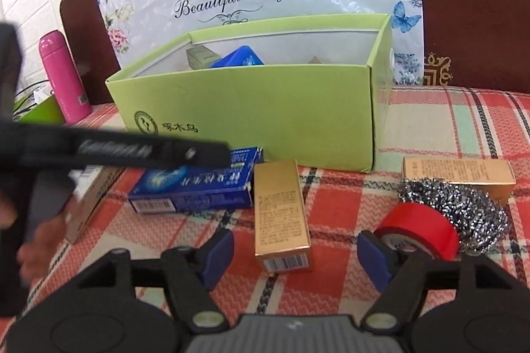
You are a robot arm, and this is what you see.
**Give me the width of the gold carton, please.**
About 3.1 centimetres

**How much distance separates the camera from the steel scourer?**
About 13.9 centimetres

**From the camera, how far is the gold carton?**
About 17.4 centimetres

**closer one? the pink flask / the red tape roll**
The red tape roll

